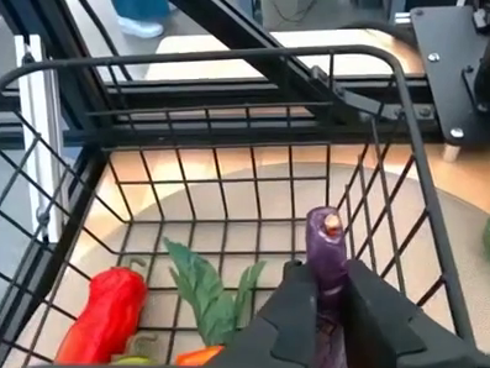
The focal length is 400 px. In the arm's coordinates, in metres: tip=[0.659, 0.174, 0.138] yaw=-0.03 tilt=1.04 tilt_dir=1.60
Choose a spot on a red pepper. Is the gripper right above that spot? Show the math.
Red pepper: pixel (103, 327)
Spot straight below the gripper: (314, 290)
Error right in the picture: about -0.121 m
Error up in the picture: about 0.041 m, ignoring height (the point only appears below the landing spot because of the viewpoint)
Picture right, in the arm's axes = (cos(yaw), sin(yaw)) = (cos(-0.03), sin(-0.03)) = (1.000, -0.030)
Picture up, in the arm's axes = (-sin(yaw), cos(yaw)) = (0.030, 1.000)
Move = error right * picture right + error up * picture up = -0.121 * (1.000, -0.030) + 0.041 * (0.030, 1.000) = (-0.120, 0.045) m
Target = tip + move = (0.659, 0.174) + (-0.120, 0.045) = (0.539, 0.219) m
Distance to move = sqrt((-0.120)^2 + 0.045^2) = 0.128 m
Lined up (within 0.02 m)? 0.128 >= 0.02, so no
